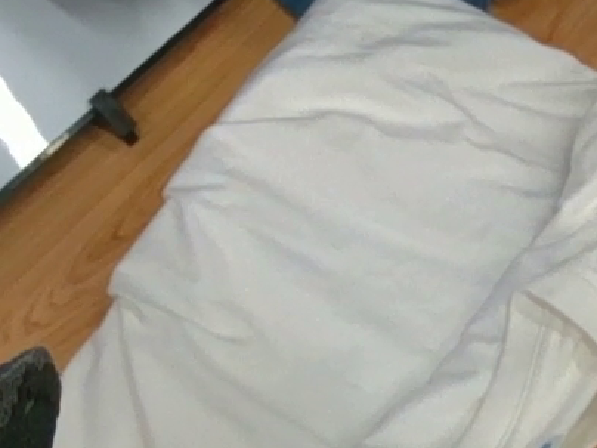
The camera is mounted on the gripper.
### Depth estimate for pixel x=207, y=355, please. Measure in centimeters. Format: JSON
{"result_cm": 50.0}

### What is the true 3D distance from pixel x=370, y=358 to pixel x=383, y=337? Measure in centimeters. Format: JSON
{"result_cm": 1.4}

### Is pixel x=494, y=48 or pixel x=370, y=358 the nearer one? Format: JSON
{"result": "pixel x=370, y=358"}

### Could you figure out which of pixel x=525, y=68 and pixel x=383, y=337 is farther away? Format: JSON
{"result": "pixel x=525, y=68"}

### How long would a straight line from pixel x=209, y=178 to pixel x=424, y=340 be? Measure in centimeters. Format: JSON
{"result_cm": 15.1}

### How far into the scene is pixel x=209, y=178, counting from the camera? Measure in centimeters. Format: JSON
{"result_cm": 54.5}

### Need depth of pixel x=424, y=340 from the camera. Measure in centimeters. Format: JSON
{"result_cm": 52.0}

